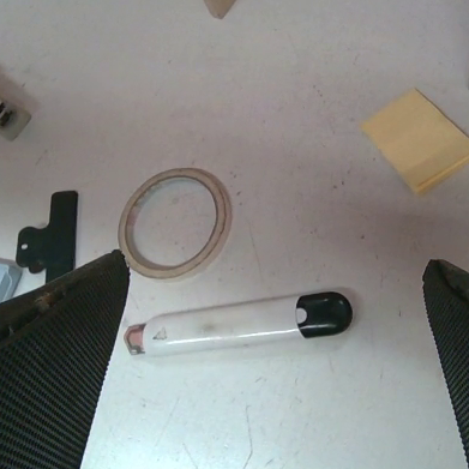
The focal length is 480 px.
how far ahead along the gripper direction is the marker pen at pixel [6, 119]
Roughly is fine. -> 11 inches
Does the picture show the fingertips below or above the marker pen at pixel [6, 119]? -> Below
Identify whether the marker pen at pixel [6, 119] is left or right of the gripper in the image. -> Left
